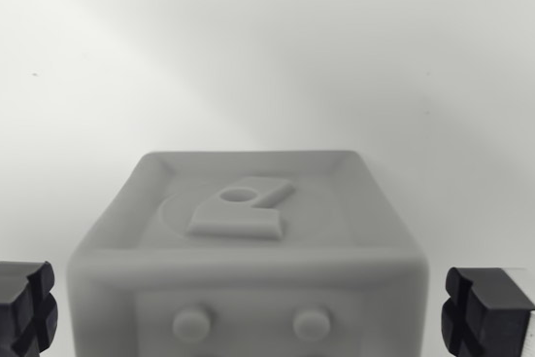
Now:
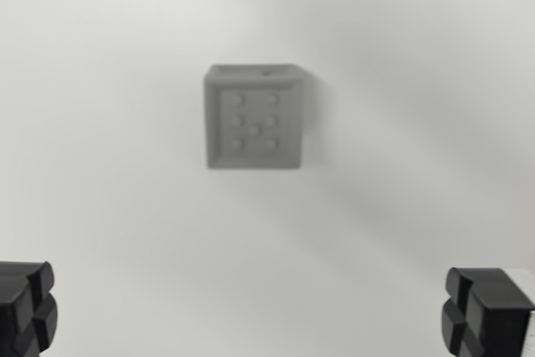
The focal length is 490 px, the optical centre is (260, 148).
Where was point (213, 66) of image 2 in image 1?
[145, 158]
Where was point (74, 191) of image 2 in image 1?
out of view
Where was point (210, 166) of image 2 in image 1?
out of view
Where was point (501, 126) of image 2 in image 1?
out of view
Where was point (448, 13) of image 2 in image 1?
out of view
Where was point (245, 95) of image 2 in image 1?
[218, 310]
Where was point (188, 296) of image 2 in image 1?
out of view
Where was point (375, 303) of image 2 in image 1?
out of view
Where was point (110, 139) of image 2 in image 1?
out of view
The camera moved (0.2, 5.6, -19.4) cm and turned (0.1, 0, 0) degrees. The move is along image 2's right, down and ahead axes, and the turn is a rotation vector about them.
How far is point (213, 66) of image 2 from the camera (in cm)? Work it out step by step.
Match in image 1: (145, 158)
Lens distortion: small
Without the rotation = (145, 158) rotated by (-0.1, 0, 0) degrees = (145, 159)
Shift in y = 159 - 66 = 93 px
Pixels from centre = 159 - 148 = 11 px
Depth = (focal length * move down - pixels from centre * move ahead) / shift = (490 * 5.6 - 11 * (-19.4)) / 93 = (2744 - (-213.4)) / 93 = 2957.4 / 93 = 31.8 cm
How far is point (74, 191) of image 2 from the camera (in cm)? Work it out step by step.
Match in image 1: out of view, so can't triangulate
Depth by eye ~ 34.3 cm
